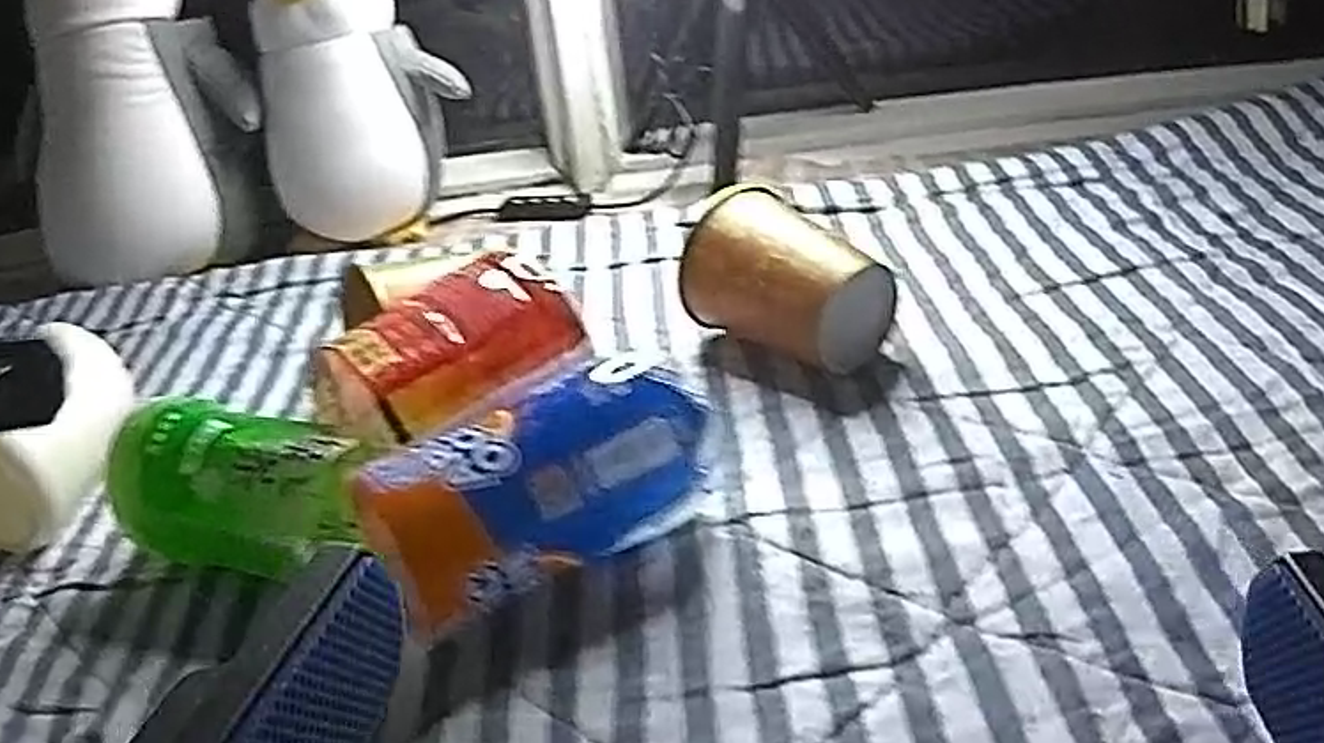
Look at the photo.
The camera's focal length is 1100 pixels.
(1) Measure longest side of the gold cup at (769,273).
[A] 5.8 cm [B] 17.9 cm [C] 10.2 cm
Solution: [C]
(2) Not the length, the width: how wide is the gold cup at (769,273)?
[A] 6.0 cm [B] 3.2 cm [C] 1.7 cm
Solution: [A]
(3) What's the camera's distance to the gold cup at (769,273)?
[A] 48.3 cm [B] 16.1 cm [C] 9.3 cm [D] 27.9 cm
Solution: [A]
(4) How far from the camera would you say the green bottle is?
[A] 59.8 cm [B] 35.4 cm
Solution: [B]
